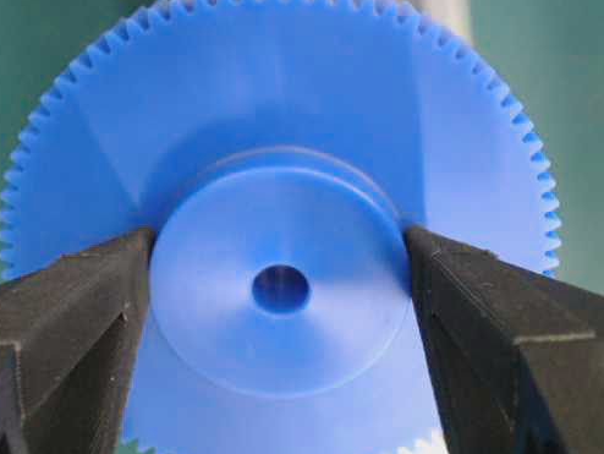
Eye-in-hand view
Say how far the large gear at x=278, y=91 is from the surface at x=135, y=157.
approx. 32 mm

Tell me the distance from the camera to the large gear at x=278, y=91.
approx. 155 mm

Compare the depth of the surface at x=525, y=337 and the surface at x=135, y=157; which is closer to the camera?
the surface at x=525, y=337

How distant is the surface at x=170, y=156 from the surface at x=450, y=334?
approx. 68 mm

Say how far the surface at x=270, y=130 is from the surface at x=143, y=198.
approx. 30 mm

